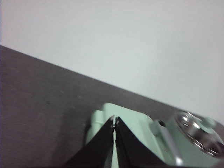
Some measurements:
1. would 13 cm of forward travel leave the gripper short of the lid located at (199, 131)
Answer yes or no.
Yes.
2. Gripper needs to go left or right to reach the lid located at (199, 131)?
Right.
